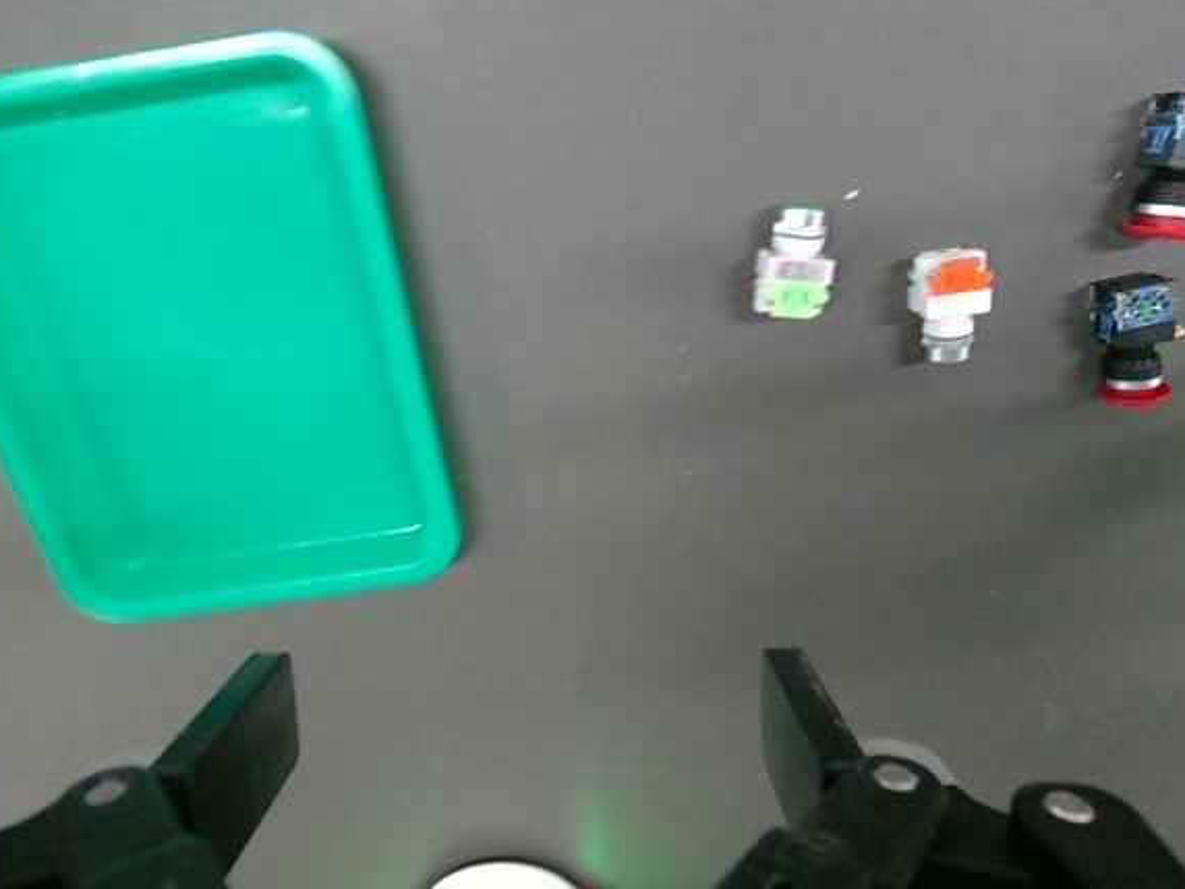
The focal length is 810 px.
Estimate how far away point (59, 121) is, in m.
0.44
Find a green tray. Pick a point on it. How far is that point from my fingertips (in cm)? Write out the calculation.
Where the fingertips would meet: at (531, 704), depth ~ 16.4 cm
Green tray: at (154, 257), depth ~ 46.6 cm
Forward = object depth - fingertip depth = 46.6 - 16.4 = 30.2 cm
Right of the fingertips ~ -24.0 cm
Down from the fingertips ~ -14.5 cm
Straight-line distance = sqrt(forward**2 + right**2 + down**2) = sqrt(30.2**2 + (-24.0)**2 + (-14.5)**2) = 41.2 cm
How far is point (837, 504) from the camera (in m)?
0.54
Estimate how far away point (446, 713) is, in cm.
59.7
